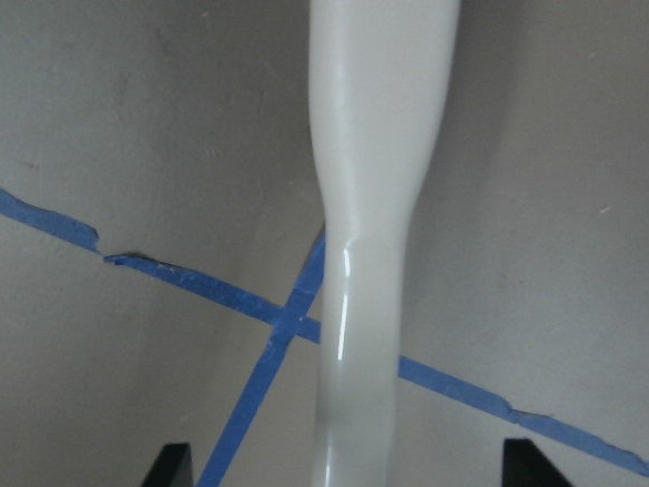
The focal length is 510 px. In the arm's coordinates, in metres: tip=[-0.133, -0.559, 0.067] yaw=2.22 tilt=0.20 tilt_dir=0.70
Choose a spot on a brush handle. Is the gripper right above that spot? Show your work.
Brush handle: pixel (378, 52)
Where the gripper would land: (344, 447)
Error right in the image ≈ 0.008 m
Error up in the image ≈ 0.118 m
Image right, in the arm's axes = (cos(yaw), sin(yaw)) = (cos(2.22), sin(2.22)) = (-0.605, 0.797)
Image up, in the arm's axes = (-sin(yaw), cos(yaw)) = (-0.797, -0.605)
Move = error right × image right + error up × image up = 0.008 × (-0.605, 0.797) + 0.118 × (-0.797, -0.605) = (-0.099, -0.065) m
New position = tip + move = (-0.133, -0.559) + (-0.099, -0.065) = (-0.232, -0.624) m
Length of the move = √((-0.099)² + (-0.065)²) = 0.118 m
Lined up (within 0.02 m)? 0.118 ≥ 0.02, so no
